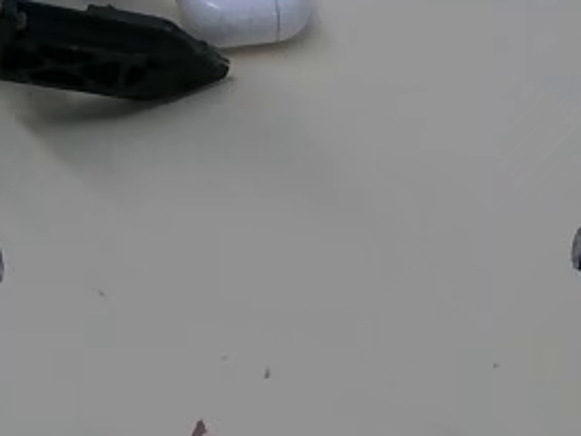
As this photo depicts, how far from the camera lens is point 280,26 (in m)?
0.29

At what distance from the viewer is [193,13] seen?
283 millimetres

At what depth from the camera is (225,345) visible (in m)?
0.22

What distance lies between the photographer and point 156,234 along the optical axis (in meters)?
0.24

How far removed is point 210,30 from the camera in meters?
0.28

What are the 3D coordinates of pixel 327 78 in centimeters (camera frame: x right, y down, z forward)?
(1.3, -4.9, 29.1)

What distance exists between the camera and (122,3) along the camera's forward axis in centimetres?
30.1

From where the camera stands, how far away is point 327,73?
0.961ft

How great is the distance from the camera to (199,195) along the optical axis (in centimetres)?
25.2

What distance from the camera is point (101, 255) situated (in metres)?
0.23
